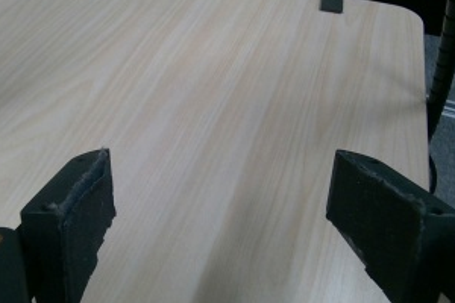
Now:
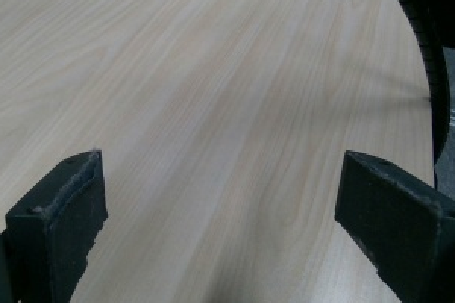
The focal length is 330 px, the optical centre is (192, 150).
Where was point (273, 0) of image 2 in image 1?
[264, 19]
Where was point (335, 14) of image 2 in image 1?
[329, 33]
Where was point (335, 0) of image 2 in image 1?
[329, 17]
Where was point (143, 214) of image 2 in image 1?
[131, 275]
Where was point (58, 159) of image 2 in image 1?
hidden
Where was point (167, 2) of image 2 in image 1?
[155, 25]
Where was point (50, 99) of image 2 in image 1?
[35, 144]
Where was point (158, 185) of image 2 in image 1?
[147, 241]
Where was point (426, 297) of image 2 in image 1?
on the gripper
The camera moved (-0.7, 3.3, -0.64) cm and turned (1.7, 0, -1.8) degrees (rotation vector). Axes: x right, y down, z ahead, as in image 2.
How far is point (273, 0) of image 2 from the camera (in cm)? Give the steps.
Same point in image 1: (264, 19)
Lens distortion: small
Corrected for the turn = (264, 19) rotated by (-1.7, 0, 1.8) degrees = (267, 32)
Shift in y = 32 - 0 = 32 px
Pixels from centre = 32 - 150 = -118 px
Depth = (focal length · move down - pixels from centre · move ahead) / shift = (330 · 3.3 - (-118) · (-0.64)) / 32 = (1089 - 75.52) / 32 = 1013.48 / 32 = 31.7 cm
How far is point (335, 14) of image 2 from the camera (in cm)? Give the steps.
Same point in image 1: (329, 33)
Lens distortion: small
Corrected for the turn = (329, 33) rotated by (-1.7, 0, 1.8) degrees = (331, 48)
Shift in y = 48 - 14 = 34 px
Pixels from centre = 48 - 150 = -102 px
Depth = (focal length · move down - pixels from centre · move ahead) / shift = (330 · 3.3 - (-102) · (-0.64)) / 34 = (1089 - 65.28) / 34 = 1023.72 / 34 = 30.1 cm
